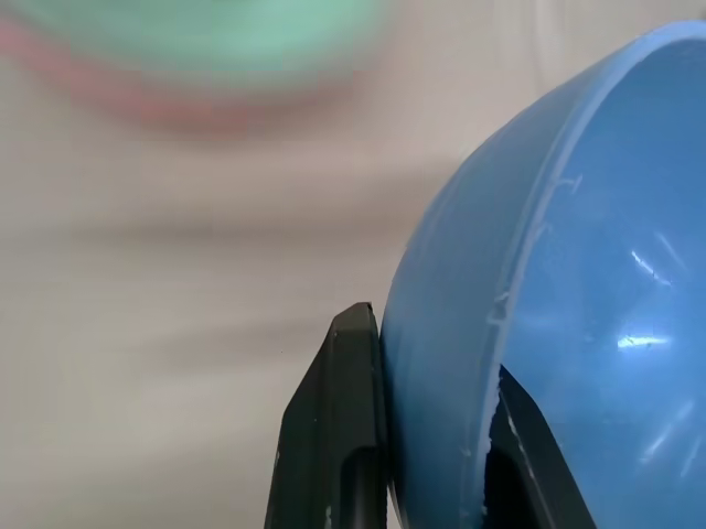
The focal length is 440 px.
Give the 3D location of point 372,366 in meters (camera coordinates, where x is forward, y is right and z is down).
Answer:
(0.069, 0.004, 0.016)

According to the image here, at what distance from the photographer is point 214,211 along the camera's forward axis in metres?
0.173

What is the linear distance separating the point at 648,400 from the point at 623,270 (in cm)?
4.8

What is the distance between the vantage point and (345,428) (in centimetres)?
6.0

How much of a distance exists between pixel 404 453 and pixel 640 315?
0.415 feet

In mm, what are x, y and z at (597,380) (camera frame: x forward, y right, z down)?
(149, 86, 40)

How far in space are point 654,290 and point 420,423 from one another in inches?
5.03

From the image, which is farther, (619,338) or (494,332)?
(619,338)

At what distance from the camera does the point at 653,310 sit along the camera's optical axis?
150 mm

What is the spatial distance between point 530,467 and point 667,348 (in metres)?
0.127

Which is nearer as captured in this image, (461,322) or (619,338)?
(461,322)

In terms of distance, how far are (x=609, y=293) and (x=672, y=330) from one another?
0.029m

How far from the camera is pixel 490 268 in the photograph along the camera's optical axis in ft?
0.186

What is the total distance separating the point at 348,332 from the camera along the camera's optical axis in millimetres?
75

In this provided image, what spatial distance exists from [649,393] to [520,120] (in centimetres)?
13.2

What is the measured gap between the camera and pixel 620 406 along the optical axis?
15.1 centimetres

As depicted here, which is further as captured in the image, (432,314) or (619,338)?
(619,338)

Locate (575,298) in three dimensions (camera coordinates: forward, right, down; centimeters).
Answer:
(14.3, 7.5, 1.1)

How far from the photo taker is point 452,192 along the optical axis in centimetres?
7.3

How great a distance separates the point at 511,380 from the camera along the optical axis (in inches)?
2.73

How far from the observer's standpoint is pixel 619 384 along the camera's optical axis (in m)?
0.151
